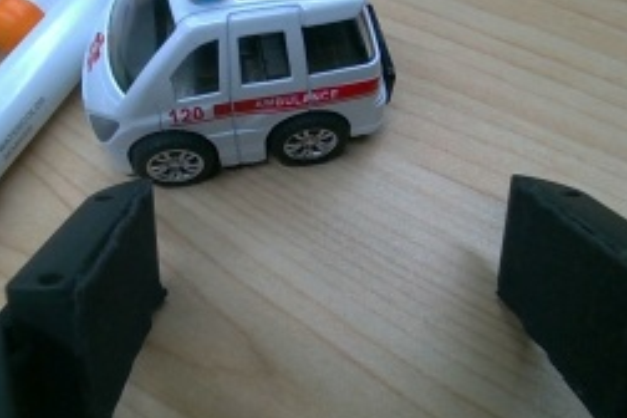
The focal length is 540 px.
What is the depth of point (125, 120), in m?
0.096
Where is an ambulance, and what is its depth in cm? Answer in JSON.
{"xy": [240, 38], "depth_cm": 8.8}
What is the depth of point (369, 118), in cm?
10.7
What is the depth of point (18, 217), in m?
0.110
